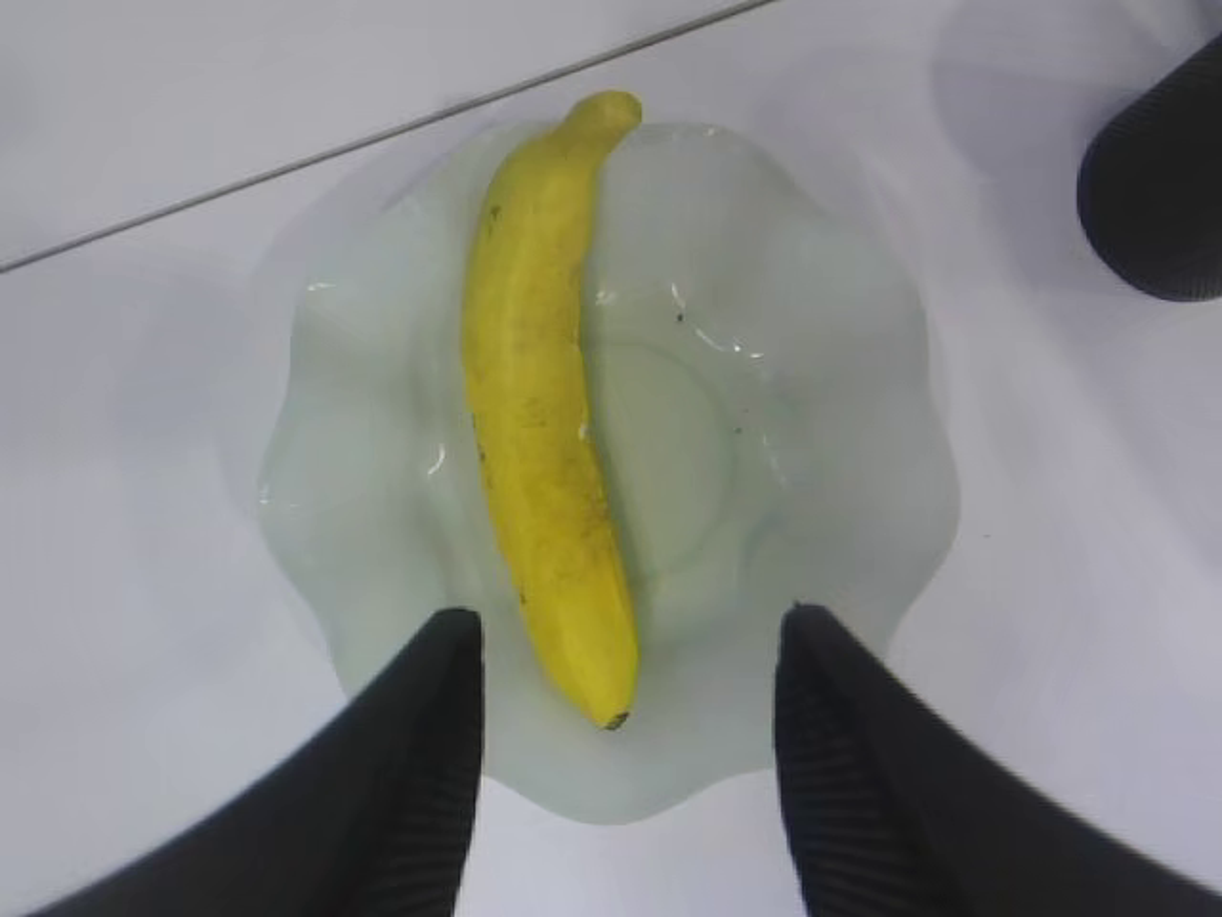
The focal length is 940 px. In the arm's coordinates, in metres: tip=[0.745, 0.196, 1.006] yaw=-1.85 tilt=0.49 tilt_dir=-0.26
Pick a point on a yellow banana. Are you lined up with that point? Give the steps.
Yellow banana: at (545, 423)
Where the gripper would land: (626, 596)
Error right in the picture ≈ -0.027 m
Error up in the picture ≈ 0.058 m
Picture right, in the arm's axes = (cos(yaw), sin(yaw)) = (cos(-1.85), sin(-1.85)) = (-0.276, -0.961)
Picture up, in the arm's axes = (-sin(yaw), cos(yaw)) = (0.961, -0.276)
Move = error right × picture right + error up × picture up = -0.027 × (-0.276, -0.961) + 0.058 × (0.961, -0.276) = (0.063, 0.010) m
Target = tip + move = (0.745, 0.196) + (0.063, 0.010) = (0.808, 0.206) m
Length of the move = √(0.063² + 0.010²) = 0.064 m
Lined up (within 0.02 m)? 0.064 ≥ 0.02, so no
